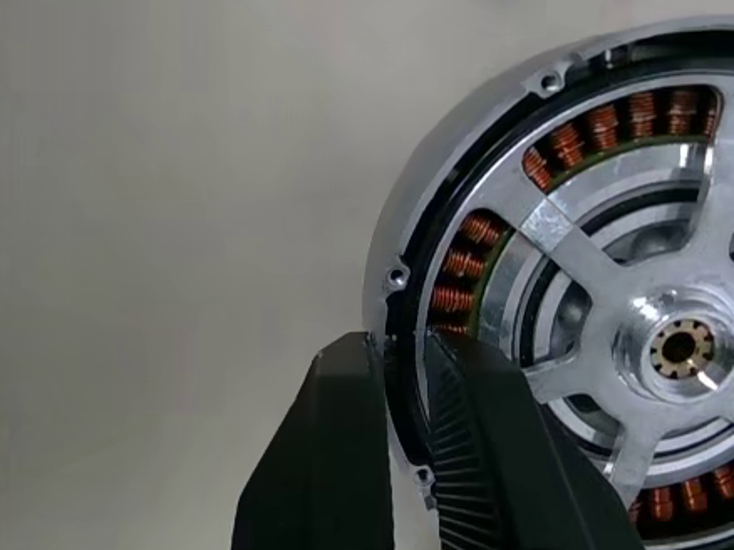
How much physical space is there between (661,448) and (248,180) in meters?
0.088

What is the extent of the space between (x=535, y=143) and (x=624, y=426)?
0.046 meters

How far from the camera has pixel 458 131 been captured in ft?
0.424

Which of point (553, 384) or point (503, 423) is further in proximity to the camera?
point (553, 384)

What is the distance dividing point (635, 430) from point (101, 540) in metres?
0.094

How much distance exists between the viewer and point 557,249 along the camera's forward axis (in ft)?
0.330

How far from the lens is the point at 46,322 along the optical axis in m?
0.123

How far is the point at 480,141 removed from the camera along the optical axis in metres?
0.108

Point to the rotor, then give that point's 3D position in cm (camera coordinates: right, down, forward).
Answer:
(676, 347), at (4.7, 1.1, 10.3)

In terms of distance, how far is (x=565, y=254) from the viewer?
3.96 inches

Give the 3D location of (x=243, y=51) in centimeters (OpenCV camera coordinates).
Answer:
(-2.5, -4.5, 13.2)

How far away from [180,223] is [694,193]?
90mm

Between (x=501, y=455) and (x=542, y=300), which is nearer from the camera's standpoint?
(x=501, y=455)

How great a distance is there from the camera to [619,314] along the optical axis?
0.100 meters

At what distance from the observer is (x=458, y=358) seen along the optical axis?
8.0 centimetres

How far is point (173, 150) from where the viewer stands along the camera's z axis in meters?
0.129

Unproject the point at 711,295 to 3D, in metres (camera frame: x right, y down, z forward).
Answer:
(0.050, 0.003, 0.100)

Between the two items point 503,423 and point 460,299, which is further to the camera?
point 460,299
